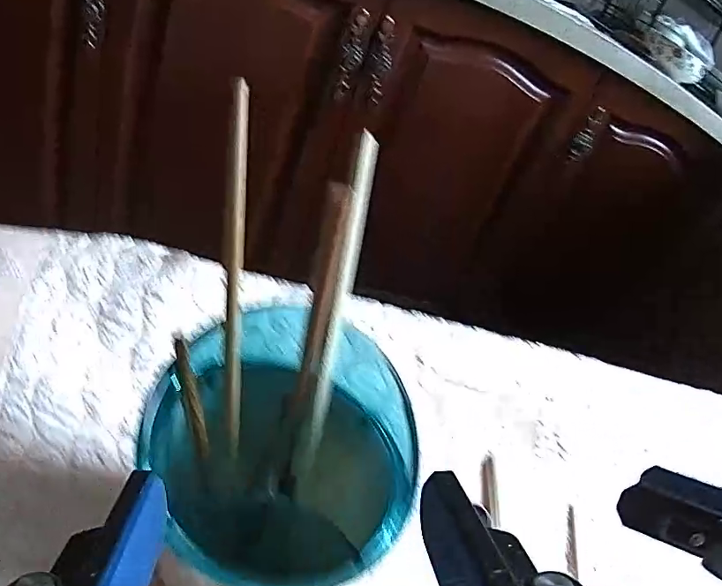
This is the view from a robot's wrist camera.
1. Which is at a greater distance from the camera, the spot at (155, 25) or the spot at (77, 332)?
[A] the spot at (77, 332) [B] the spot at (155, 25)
B
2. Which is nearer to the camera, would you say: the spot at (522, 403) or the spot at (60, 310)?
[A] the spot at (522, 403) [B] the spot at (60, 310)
B
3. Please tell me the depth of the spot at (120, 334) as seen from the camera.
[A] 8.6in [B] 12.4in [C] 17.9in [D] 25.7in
B
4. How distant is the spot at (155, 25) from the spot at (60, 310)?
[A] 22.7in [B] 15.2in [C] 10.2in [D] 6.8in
A
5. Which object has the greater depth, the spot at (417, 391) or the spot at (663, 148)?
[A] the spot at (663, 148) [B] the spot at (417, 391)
A
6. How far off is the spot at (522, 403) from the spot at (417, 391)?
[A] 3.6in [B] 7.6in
A
